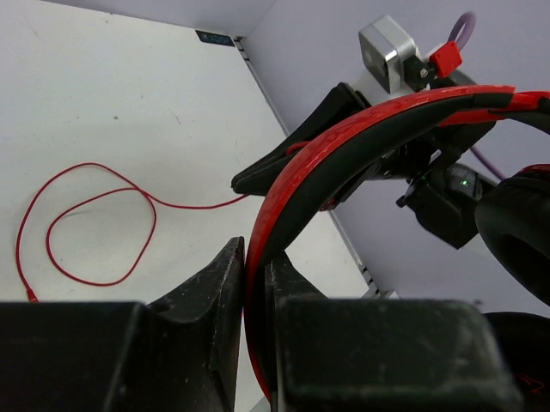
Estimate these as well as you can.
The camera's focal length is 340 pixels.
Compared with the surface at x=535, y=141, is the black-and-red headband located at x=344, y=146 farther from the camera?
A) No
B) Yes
A) No
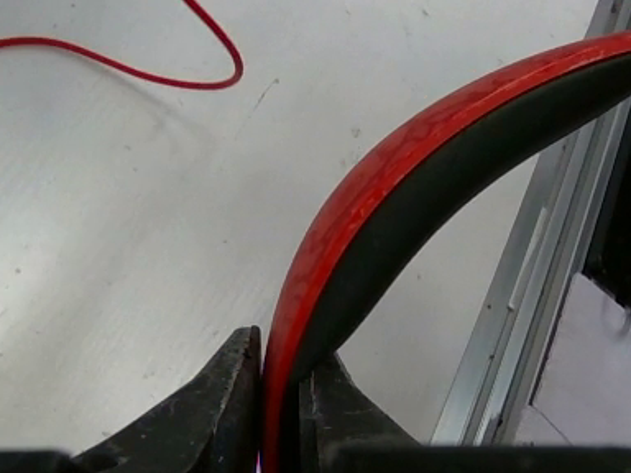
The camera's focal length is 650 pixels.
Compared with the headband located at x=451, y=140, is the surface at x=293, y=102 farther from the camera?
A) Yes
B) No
A) Yes
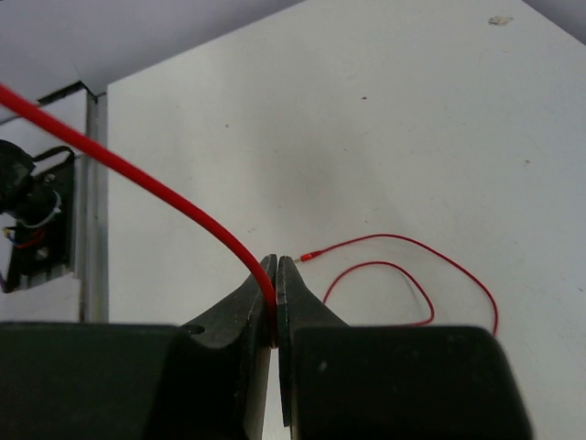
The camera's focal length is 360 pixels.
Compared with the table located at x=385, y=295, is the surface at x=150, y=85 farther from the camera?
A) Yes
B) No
A) Yes
